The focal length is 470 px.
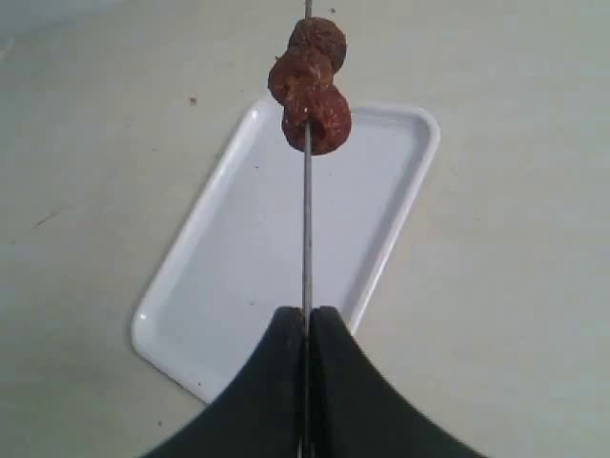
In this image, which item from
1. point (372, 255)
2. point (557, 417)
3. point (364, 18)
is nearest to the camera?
point (557, 417)

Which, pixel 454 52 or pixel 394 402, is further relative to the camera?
pixel 454 52

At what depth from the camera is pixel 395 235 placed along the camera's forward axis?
1.051ft

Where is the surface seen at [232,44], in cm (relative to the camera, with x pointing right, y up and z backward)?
(-8.1, 18.8, -53.5)

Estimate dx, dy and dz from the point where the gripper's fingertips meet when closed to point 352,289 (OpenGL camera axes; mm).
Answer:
(32, -21, -204)

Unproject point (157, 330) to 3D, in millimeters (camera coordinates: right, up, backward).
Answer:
(-122, -100, -394)

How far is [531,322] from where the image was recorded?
265 mm

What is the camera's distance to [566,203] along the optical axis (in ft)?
0.926

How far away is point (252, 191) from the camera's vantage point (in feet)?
1.351

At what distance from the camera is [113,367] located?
0.402 metres

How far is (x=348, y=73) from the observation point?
42.2 centimetres

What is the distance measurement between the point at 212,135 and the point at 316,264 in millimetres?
203

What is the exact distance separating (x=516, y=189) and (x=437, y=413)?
0.475 ft

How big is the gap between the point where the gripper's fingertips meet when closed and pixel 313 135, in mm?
60

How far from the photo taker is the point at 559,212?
0.925 feet

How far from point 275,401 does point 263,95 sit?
41.8cm

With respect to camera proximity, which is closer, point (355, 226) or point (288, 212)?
point (355, 226)

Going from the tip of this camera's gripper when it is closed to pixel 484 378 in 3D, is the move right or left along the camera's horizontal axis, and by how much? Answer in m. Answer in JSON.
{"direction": "right", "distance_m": 0.099}

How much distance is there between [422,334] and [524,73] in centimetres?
19.8

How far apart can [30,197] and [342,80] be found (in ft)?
1.389

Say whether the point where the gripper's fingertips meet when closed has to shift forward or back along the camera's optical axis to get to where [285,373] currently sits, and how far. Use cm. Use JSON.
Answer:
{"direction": "back", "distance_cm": 3.6}

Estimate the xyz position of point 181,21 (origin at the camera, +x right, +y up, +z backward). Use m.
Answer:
(-0.158, 0.245, -0.613)

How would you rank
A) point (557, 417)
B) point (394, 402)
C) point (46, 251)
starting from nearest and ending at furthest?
point (394, 402)
point (557, 417)
point (46, 251)

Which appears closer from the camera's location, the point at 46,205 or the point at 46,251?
the point at 46,251

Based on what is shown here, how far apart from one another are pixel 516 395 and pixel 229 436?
235mm

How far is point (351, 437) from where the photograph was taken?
65mm

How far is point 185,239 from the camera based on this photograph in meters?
0.418
